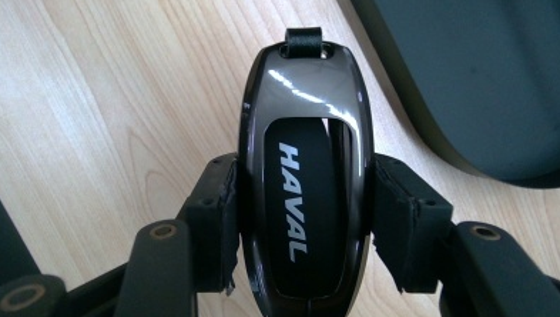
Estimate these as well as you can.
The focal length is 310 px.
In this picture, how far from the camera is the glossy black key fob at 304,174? 79 mm
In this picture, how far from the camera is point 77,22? 197 mm
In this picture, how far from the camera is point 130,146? 203 mm
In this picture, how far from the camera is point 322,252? 82 mm
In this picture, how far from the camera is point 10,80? 200 mm
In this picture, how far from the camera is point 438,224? 68 mm
